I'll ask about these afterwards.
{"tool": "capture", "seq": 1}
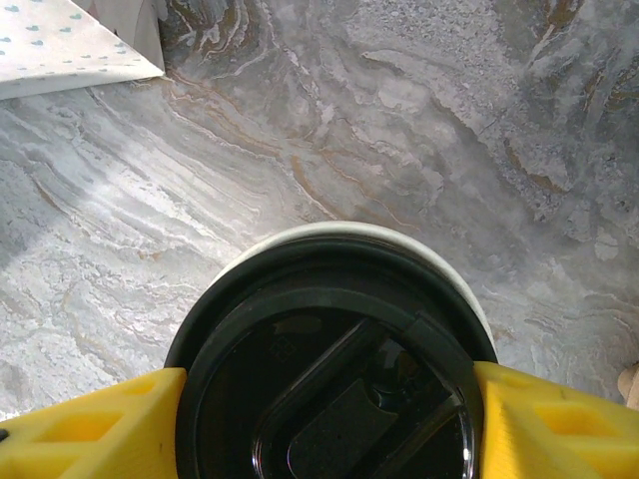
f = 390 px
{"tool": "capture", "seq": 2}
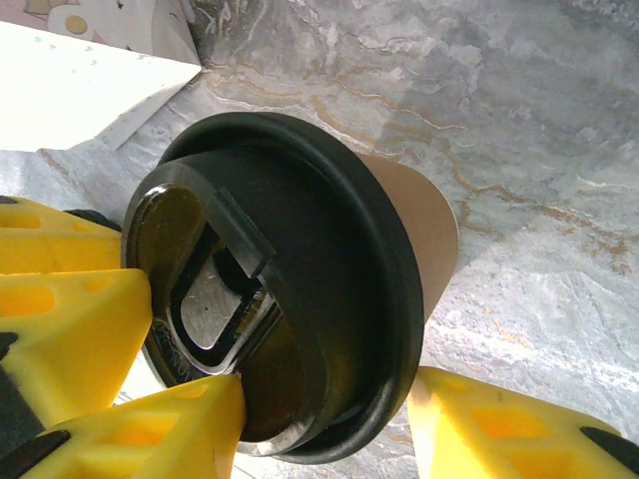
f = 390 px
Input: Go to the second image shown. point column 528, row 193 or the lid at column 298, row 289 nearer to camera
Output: The lid at column 298, row 289.
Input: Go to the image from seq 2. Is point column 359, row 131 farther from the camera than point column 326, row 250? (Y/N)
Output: Y
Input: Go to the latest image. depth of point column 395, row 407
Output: Around 3.3 inches.
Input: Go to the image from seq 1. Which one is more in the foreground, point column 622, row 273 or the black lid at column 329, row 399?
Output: The black lid at column 329, row 399 sits closer.
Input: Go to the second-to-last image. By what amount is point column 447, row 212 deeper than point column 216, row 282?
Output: Around 3.8 inches, I think.
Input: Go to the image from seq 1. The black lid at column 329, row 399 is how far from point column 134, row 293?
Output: Estimated: 6.1 inches.
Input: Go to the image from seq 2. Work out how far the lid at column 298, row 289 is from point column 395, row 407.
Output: 1.4 inches
